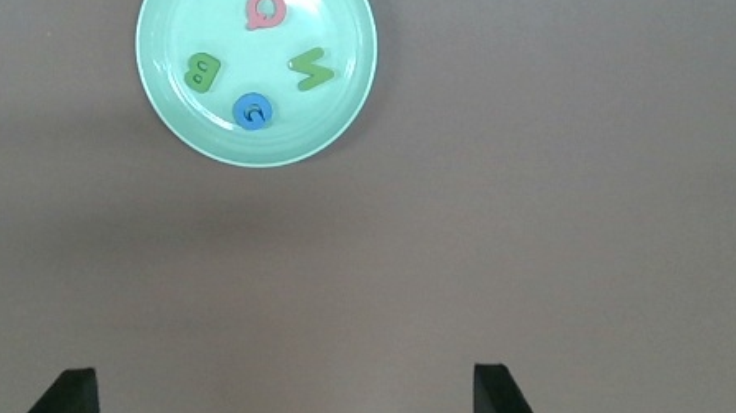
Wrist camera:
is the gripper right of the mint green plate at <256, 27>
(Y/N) Y
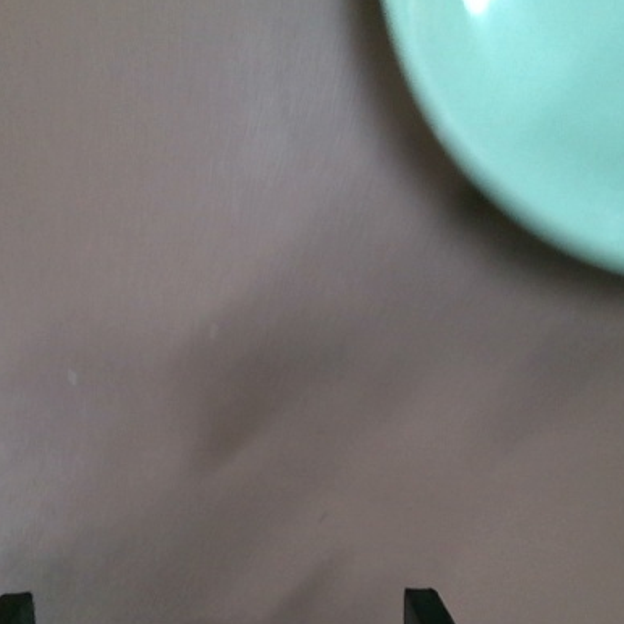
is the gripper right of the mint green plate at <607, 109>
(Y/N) N
